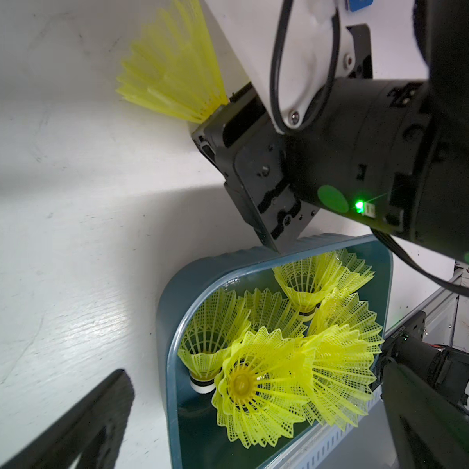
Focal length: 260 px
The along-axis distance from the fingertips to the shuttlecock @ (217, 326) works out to one hundred three millimetres.
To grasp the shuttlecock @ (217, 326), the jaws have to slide left.
